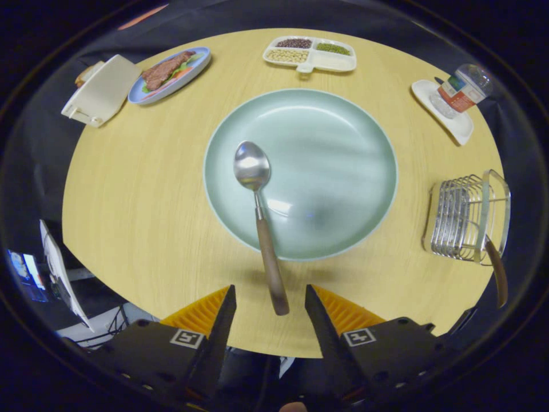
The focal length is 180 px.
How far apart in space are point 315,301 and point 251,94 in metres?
0.287

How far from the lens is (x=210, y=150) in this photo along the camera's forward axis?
182 millimetres

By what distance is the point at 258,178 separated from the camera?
0.189 meters

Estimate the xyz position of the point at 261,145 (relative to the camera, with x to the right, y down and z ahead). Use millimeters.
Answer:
(-15, -79, 198)

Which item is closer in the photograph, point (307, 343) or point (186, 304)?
point (307, 343)

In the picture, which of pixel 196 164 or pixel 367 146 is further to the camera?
pixel 196 164

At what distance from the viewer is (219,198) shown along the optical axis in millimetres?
186

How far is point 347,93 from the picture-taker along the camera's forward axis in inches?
7.86

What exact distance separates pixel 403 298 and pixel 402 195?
15.5 centimetres

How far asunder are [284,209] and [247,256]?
0.231 ft

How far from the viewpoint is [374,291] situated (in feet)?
0.566

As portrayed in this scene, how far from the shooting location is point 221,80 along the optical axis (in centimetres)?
22.4

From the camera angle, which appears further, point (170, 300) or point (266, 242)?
point (170, 300)

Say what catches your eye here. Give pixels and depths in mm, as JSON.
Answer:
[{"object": "brown wooden handle", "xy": [262, 225], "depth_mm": 167}, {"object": "pale green round plate", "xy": [327, 143], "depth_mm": 191}, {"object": "round wooden table", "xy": [132, 194], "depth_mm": 219}]

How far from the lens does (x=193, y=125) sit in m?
0.218

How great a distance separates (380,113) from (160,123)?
0.333m

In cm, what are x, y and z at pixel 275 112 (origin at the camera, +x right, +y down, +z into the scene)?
(0.2, -13.0, 19.6)

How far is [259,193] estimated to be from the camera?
7.58 inches
